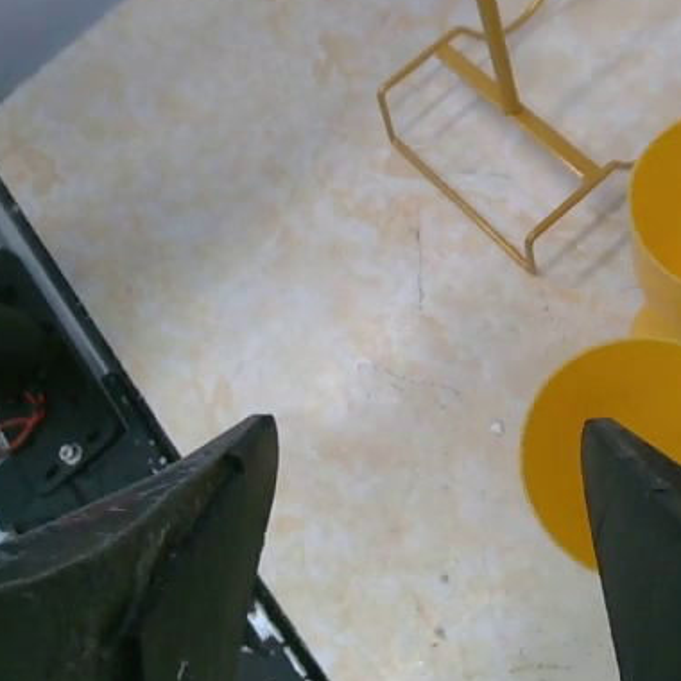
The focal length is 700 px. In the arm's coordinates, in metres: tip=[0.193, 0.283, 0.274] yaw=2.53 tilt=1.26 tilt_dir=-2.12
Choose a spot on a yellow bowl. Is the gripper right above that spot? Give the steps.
Yellow bowl: at (665, 389)
Spot straight below the gripper: (535, 546)
Gap right in the picture ≈ 0.064 m
Gap up in the picture ≈ 0.043 m
Picture right, in the arm's axes = (cos(yaw), sin(yaw)) = (cos(2.53), sin(2.53)) = (-0.819, 0.574)
Picture up, in the arm's axes = (-sin(yaw), cos(yaw)) = (-0.574, -0.819)
Move = gap right * picture right + gap up * picture up = 0.064 * (-0.819, 0.574) + 0.043 * (-0.574, -0.819) = (-0.077, 0.002) m
Target = tip + move = (0.193, 0.283) + (-0.077, 0.002) = (0.116, 0.285) m
Length of the move = sqrt((-0.077)^2 + 0.002^2) = 0.077 m
Lined up (within 0.02 m)? 0.077 >= 0.02, so no
